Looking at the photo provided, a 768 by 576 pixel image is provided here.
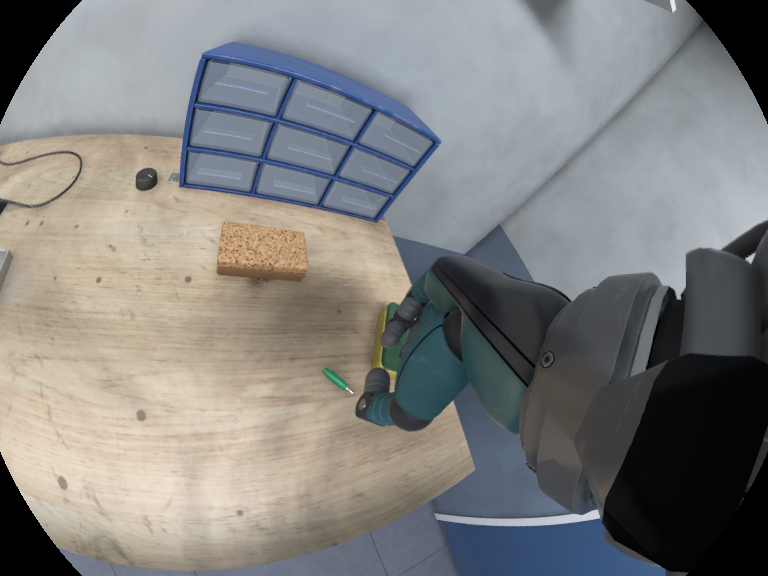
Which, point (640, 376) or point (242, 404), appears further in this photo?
point (242, 404)

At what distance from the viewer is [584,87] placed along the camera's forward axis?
374mm

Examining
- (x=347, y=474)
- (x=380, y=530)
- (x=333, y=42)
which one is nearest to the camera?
(x=347, y=474)

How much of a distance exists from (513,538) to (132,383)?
135.0 centimetres

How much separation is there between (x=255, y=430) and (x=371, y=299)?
0.232m

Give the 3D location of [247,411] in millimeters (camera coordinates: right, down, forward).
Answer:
(-128, 116, 192)

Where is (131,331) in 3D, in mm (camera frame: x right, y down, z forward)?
(-247, 43, 155)

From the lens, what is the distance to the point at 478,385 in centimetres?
6.9

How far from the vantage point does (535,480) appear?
61.8 cm

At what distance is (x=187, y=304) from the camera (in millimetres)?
208

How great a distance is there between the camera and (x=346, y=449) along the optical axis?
222 mm

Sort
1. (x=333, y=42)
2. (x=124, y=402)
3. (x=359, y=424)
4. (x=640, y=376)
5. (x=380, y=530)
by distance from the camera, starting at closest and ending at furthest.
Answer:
1. (x=640, y=376)
2. (x=124, y=402)
3. (x=359, y=424)
4. (x=333, y=42)
5. (x=380, y=530)

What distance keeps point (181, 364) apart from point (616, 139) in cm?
115.2

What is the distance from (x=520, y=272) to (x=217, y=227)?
2.890 feet

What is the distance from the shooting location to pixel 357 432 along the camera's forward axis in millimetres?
240

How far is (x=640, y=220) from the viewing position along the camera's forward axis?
448mm

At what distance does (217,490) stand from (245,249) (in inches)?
9.82

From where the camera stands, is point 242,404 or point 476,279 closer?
point 476,279

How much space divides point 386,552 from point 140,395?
1298 mm

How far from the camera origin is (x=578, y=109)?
0.444 metres

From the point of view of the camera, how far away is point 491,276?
90 mm

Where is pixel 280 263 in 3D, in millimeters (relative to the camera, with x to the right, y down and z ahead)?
(-118, -28, 271)

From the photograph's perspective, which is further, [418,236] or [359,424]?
[418,236]
